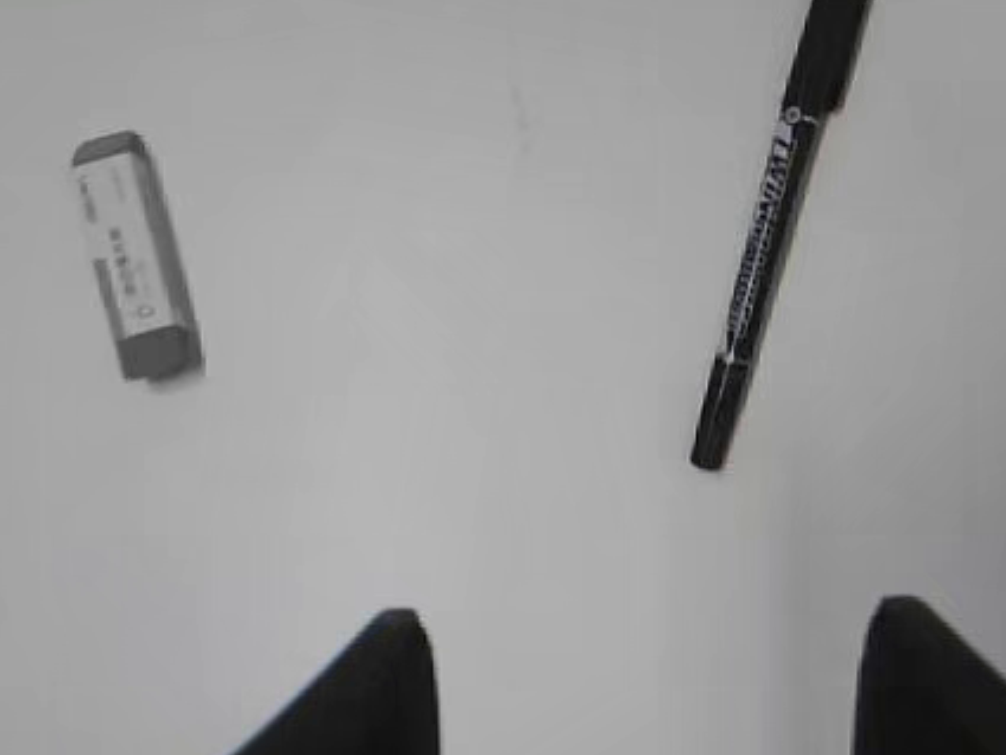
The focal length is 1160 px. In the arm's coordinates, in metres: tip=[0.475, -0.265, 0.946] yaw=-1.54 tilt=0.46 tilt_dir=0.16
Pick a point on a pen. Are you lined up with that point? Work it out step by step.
Pen: at (834, 22)
Where the gripper would land: (684, 578)
Offset right in the image ≈ 0.038 m
Offset up in the image ≈ 0.135 m
Image right, in the arm's axes = (cos(yaw), sin(yaw)) = (cos(-1.54), sin(-1.54)) = (0.031, -1.000)
Image up, in the arm's axes = (-sin(yaw), cos(yaw)) = (1.000, 0.031)
Move = offset right · image right + offset up · image up = 0.038 · (0.031, -1.000) + 0.135 · (1.000, 0.031) = (0.136, -0.034) m
Goal = tip + move = (0.475, -0.265) + (0.136, -0.034) = (0.611, -0.299) m
Length of the move = √(0.136² + (-0.034)²) = 0.140 m
Lined up (within 0.02 m)? 0.140 ≥ 0.02, so no
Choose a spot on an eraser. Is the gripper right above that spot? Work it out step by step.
Eraser: at (129, 235)
Where the gripper would land: (684, 578)
Offset right in the image ≈ -0.132 m
Offset up in the image ≈ 0.084 m
Image right, in the arm's axes = (cos(yaw), sin(yaw)) = (cos(-1.54), sin(-1.54)) = (0.031, -1.000)
Image up, in the arm's axes = (-sin(yaw), cos(yaw)) = (1.000, 0.031)
Move = offset right · image right + offset up · image up = -0.132 · (0.031, -1.000) + 0.084 · (1.000, 0.031) = (0.080, 0.135) m
Goal = tip + move = (0.475, -0.265) + (0.080, 0.135) = (0.555, -0.130) m
Length of the move = √(0.080² + 0.135²) = 0.157 m
Lined up (within 0.02 m)? 0.157 ≥ 0.02, so no
